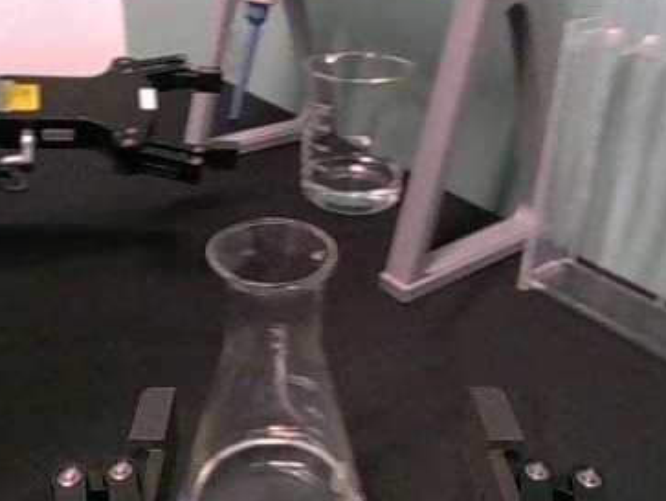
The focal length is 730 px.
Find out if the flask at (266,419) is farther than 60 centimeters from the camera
no
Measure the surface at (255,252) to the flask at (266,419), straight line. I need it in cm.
5.9 centimeters
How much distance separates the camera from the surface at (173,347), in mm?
435 millimeters
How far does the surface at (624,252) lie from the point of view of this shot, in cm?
53.0 centimeters
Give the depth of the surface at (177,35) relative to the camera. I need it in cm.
99.8 centimeters
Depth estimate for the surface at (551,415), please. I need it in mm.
405 millimeters
